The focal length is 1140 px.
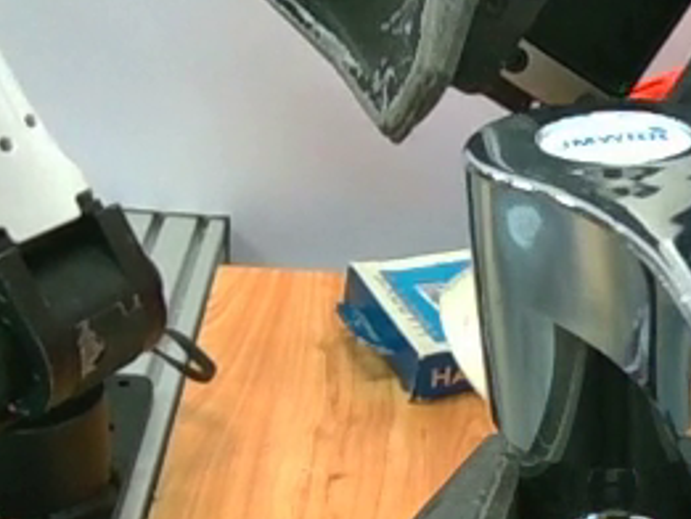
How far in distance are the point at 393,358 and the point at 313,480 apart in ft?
0.372

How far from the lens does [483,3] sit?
23.2cm

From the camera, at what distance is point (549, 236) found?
0.098 m

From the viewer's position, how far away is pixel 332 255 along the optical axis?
0.861 metres

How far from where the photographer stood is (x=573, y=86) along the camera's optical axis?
0.822 feet

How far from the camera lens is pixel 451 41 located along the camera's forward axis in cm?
16.1

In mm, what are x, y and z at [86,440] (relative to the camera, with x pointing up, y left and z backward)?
(-83, 112, -550)

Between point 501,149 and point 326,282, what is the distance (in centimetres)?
68.1

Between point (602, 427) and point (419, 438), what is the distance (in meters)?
0.544

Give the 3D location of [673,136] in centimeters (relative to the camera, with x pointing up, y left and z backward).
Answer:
(1.2, -3.1, -10.5)

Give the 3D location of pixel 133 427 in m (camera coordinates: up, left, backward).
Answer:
(-0.089, 0.105, -0.632)

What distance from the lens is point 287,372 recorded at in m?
0.693

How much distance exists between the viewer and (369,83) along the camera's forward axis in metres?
0.174

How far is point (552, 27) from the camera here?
24.9 centimetres

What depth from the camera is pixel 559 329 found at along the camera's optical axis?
0.102 meters
